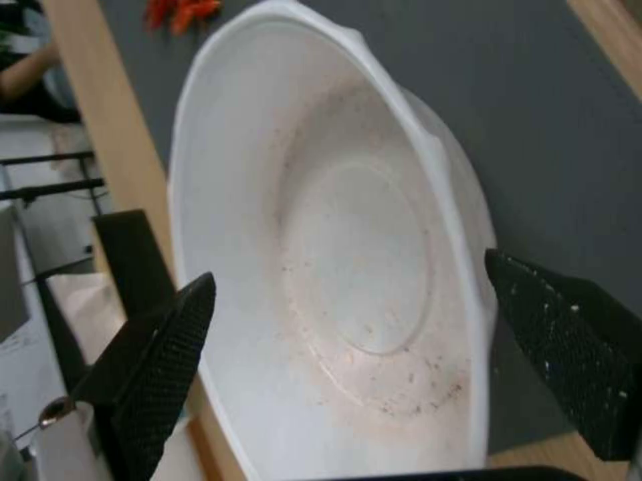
Checking point (544,37) against point (301,251), the one with less depth is point (544,37).
The distance from the camera to point (235,258) minus the distance to point (501,61) comes out to 93 millimeters.
The camera sees point (507,248) at a depth of 188 millimeters.
Looking through the camera, point (551,439) is about 185 millimeters away.
The camera is separated from point (420,216) by 213 millimeters.
Point (301,251) lies at a distance from point (235,258) of about 56 millimeters.
